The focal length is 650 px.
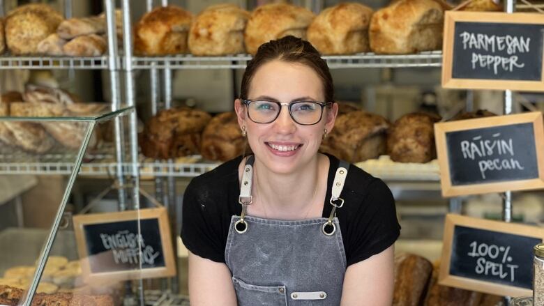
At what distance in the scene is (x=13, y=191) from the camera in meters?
3.86

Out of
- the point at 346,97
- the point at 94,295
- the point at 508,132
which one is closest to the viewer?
the point at 94,295

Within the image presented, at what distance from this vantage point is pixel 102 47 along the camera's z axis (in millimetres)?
2252

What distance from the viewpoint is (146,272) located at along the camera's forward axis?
226 centimetres

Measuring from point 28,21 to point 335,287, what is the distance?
4.72ft

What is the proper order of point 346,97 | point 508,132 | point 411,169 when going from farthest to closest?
point 346,97, point 411,169, point 508,132

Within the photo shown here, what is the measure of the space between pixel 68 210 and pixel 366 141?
1.07m

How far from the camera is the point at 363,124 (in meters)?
2.31

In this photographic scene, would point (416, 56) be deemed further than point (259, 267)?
Yes

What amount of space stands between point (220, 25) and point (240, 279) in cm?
94

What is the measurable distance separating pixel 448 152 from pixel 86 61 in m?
1.37

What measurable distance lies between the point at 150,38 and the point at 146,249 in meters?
0.74

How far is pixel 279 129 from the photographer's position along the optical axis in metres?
1.58

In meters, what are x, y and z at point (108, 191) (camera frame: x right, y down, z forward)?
(-0.54, 0.13, 2.18)

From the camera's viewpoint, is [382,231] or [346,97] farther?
[346,97]

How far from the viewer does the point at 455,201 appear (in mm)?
2617

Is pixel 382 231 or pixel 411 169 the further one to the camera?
pixel 411 169

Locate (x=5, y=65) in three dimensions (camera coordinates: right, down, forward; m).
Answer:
(-1.08, -0.36, 2.66)

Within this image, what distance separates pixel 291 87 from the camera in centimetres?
160

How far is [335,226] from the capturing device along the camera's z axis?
173 centimetres

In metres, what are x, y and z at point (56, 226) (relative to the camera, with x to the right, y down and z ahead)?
(-0.49, 0.17, 1.48)

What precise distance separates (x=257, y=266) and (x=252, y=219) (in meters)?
0.12

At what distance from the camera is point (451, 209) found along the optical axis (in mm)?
2623
